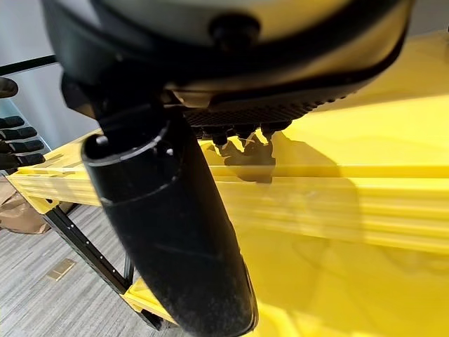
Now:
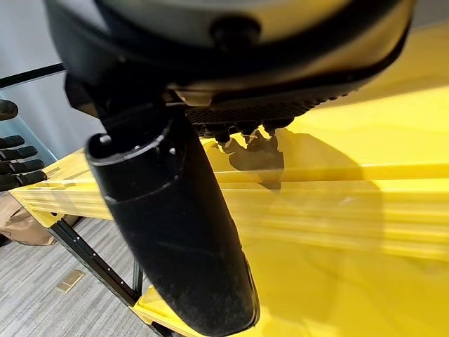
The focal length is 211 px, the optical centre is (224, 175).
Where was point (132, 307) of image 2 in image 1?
[122, 294]
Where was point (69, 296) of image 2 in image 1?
[59, 284]
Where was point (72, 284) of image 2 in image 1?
[63, 273]
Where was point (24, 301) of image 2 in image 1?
[14, 288]
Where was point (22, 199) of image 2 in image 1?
[18, 185]
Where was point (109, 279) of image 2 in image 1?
[101, 267]
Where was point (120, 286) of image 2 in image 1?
[112, 274]
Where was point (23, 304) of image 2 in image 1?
[13, 291]
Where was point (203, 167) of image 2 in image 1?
on the gripper
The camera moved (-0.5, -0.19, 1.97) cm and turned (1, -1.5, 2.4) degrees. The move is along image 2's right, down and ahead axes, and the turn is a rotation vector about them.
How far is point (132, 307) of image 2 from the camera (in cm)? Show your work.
Match in image 1: (122, 294)
Lens distortion: small
Without the rotation = (122, 294) rotated by (-1, 1.5, -2.4) degrees = (133, 302)
Parallax in y = 302 - 307 = -5 px, too small to triangulate
Estimated depth ≈ 54.9 cm
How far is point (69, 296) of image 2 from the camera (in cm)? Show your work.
Match in image 1: (59, 284)
Lens distortion: small
Without the rotation = (59, 284) rotated by (-1, 1.5, -2.4) degrees = (71, 293)
Parallax in y = 293 - 296 = -3 px, too small to triangulate
Estimated depth ≈ 91.0 cm
